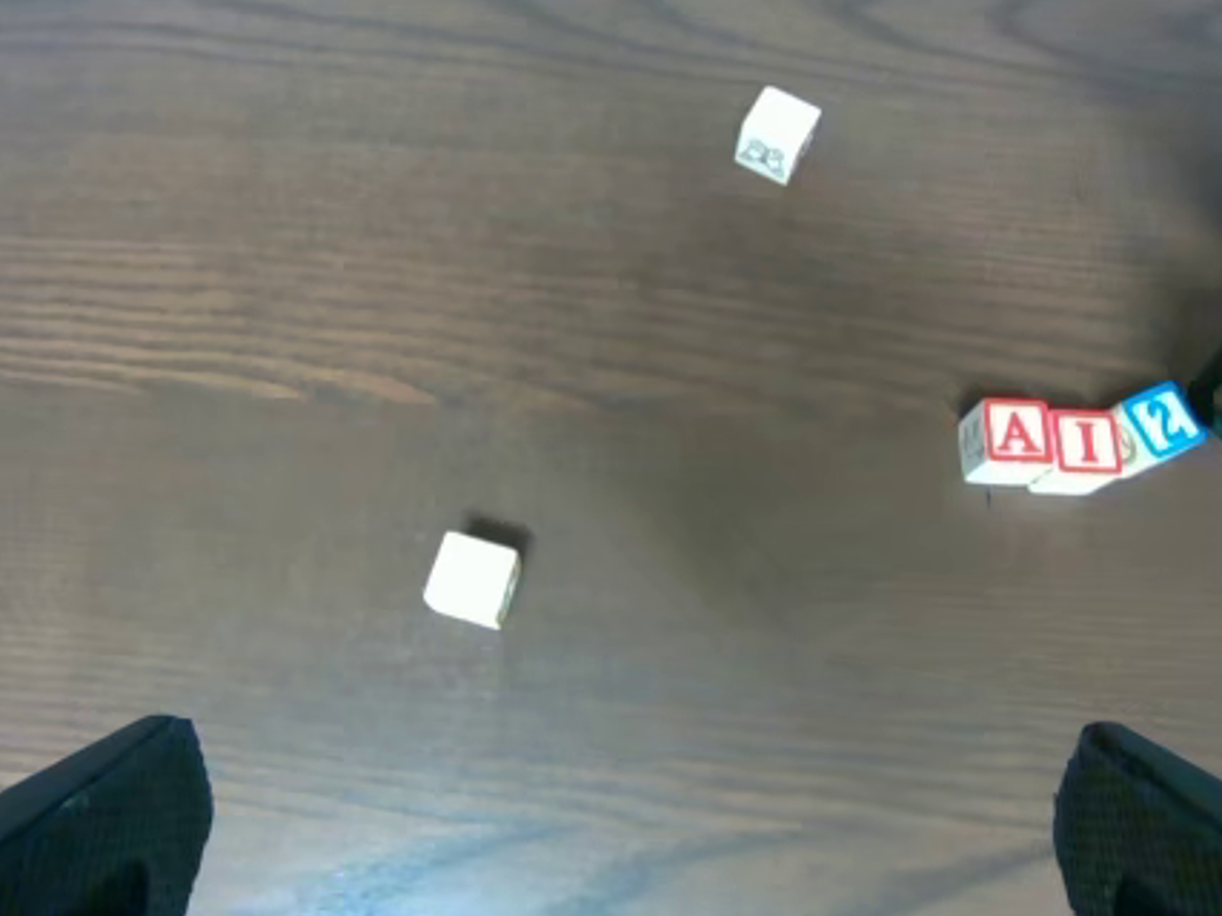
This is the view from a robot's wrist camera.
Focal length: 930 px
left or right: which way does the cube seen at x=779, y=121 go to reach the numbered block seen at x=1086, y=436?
right
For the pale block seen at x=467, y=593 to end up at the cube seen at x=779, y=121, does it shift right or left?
right
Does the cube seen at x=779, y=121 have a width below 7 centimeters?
Yes.
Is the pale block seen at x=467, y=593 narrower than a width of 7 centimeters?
Yes.
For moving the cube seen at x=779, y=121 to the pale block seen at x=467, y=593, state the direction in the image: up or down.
down
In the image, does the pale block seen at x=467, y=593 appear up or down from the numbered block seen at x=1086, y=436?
down
